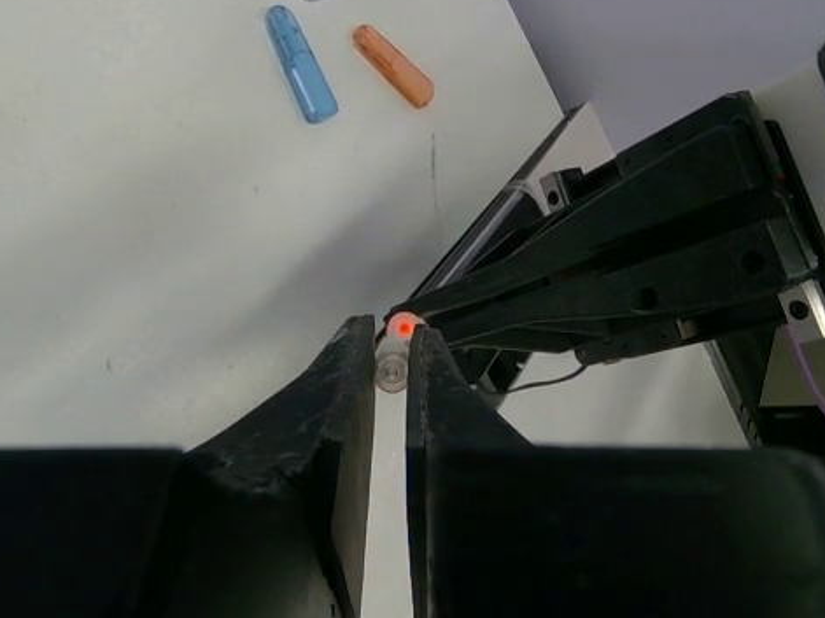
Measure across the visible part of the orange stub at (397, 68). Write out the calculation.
Physical size ≈ 8.4 cm
Opposite edges: (357, 28), (430, 101)
Apparent size = √((430 - 357)² + (101 - 28)²) = 103 px
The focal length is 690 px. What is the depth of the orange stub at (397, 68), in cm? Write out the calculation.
Depth = focal length × physical size / apparent size = 690 × 8.4 / 103 = 56.3 cm
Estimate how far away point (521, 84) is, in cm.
70.7
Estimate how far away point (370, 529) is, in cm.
4.7
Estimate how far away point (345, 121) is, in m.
0.520
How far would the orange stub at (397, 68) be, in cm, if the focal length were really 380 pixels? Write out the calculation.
Depth = focal length × physical size / apparent size = 380 × 8.4 / 103 = 31.0 cm
